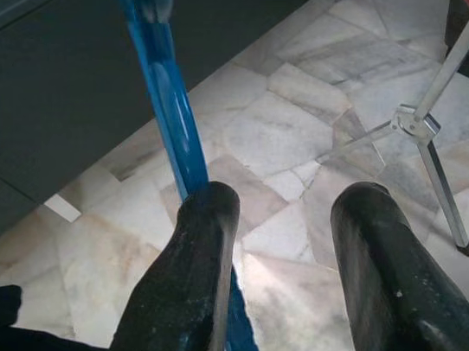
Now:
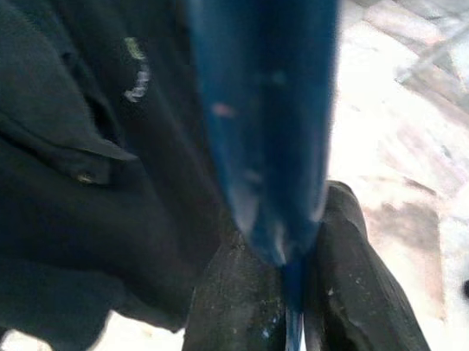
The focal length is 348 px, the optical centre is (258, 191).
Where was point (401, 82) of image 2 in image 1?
[321, 163]
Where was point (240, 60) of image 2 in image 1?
moved
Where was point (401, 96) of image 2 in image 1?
[324, 178]
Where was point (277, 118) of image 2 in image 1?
moved
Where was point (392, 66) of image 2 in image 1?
[309, 143]
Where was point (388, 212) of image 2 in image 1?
[338, 325]
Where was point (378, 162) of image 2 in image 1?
[316, 264]
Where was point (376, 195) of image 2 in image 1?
[323, 306]
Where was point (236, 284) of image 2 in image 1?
on the gripper
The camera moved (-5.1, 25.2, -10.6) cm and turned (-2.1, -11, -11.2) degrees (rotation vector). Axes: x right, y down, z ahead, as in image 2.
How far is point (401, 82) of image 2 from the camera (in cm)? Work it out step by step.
Match in image 1: (321, 163)
Lens distortion: small
With the camera's turn undone = (321, 163) rotated by (2.1, 11, 11.2) degrees = (399, 169)
Disparity in y = 169 - 82 = 87 px
Pixels from centre = 169 - 191 = -22 px
Depth = (focal length * move down - pixels from centre * move ahead) / disparity = (348 * 25.2 - (-22) * (-10.6)) / 87 = (8769.6 - 233.2) / 87 = 8536.4 / 87 = 98.1 cm
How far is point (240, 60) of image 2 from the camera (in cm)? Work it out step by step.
Match in image 1: it moved, so can't triangulate
Depth ≈ 6.4 cm
